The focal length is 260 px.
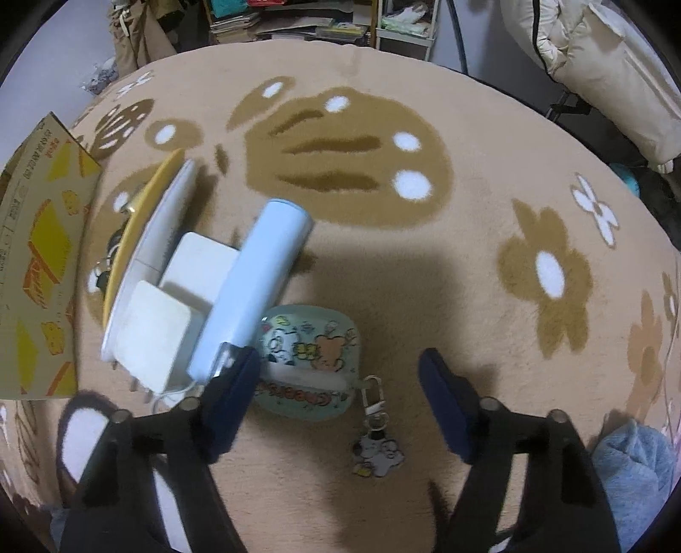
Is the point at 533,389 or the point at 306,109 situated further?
the point at 306,109

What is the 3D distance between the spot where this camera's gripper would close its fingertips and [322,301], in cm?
3.2

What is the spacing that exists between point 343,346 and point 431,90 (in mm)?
272

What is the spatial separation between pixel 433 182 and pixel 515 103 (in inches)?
9.69

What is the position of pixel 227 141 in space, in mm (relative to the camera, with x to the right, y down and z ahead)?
(-94, -120, 185)

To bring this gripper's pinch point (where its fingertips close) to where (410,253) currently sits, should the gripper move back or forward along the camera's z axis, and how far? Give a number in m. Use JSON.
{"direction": "forward", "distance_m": 0.021}

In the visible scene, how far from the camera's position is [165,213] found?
0.133 meters

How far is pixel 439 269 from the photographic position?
5.80 inches

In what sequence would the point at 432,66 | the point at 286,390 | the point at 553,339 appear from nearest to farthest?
1. the point at 286,390
2. the point at 553,339
3. the point at 432,66

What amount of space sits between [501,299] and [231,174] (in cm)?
20.6

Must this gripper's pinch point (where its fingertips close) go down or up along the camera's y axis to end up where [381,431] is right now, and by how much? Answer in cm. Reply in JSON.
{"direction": "down", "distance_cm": 4.2}

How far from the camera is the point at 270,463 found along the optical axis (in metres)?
0.117

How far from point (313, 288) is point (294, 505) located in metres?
0.130

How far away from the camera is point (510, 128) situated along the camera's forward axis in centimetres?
20.0

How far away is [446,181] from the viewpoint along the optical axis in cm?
16.7

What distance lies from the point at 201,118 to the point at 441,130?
0.228 m

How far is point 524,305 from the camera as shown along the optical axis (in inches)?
5.41

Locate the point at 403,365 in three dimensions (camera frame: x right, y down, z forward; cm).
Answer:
(3.4, 4.4, 13.2)

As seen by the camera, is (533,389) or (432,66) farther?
(432,66)

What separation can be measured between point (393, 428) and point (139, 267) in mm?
170

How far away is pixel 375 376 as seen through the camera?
0.131 m

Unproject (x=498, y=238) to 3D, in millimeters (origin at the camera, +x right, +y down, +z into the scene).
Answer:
(108, -30, 152)

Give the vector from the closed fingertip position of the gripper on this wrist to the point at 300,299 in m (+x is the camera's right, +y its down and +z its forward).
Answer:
(-0.023, -0.027, 0.016)

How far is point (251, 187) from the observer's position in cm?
17.0

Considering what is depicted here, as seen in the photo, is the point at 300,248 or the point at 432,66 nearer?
the point at 300,248

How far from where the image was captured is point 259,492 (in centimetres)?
11.0

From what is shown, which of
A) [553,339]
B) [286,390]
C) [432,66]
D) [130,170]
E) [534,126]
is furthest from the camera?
[432,66]
